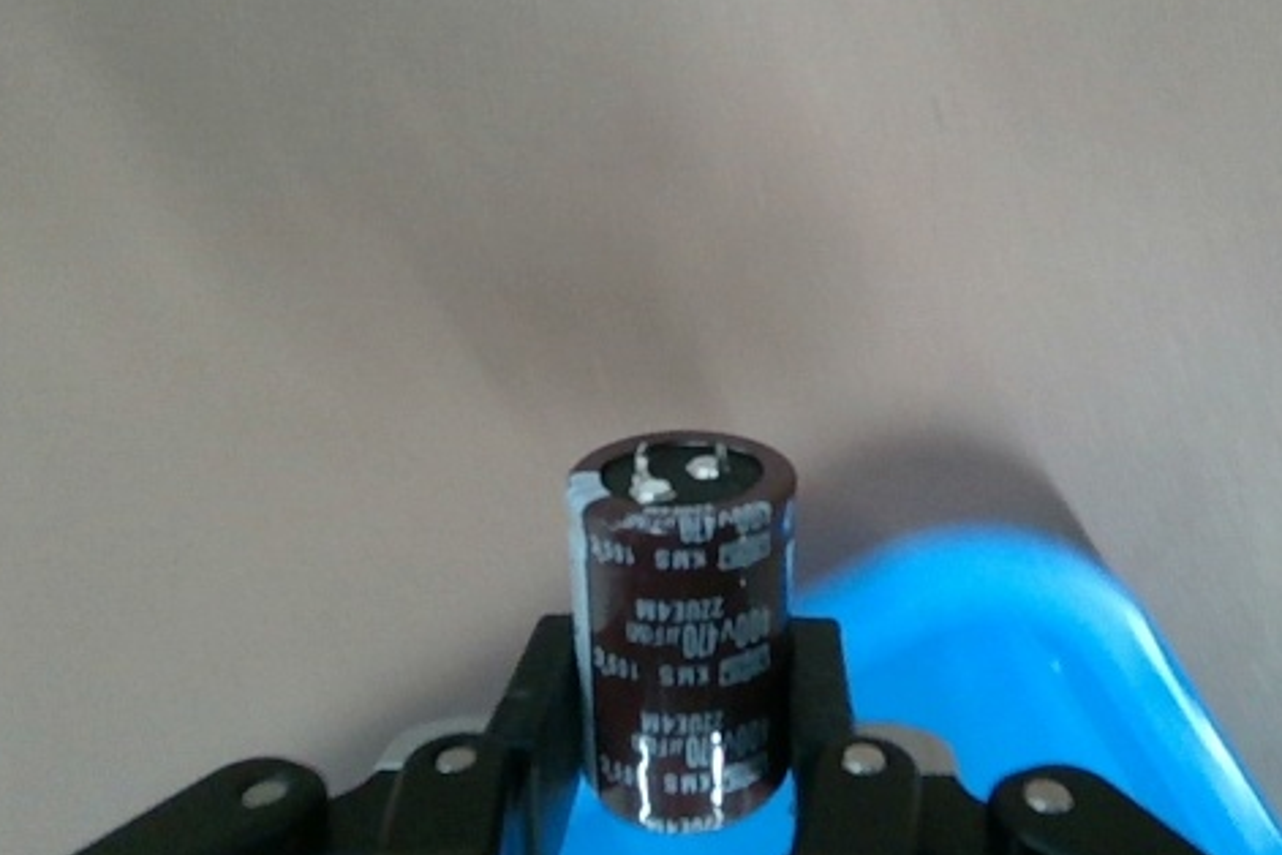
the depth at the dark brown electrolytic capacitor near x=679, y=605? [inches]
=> About 5.1 inches from the camera.
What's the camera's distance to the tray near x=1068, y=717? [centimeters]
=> 23.1 centimeters or so.
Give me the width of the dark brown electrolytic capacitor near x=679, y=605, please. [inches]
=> Best guess: 1.1 inches.
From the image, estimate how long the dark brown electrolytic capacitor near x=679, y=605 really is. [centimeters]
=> 5.3 centimeters.
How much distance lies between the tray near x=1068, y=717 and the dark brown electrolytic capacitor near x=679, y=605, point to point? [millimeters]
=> I'd say 137 millimeters.
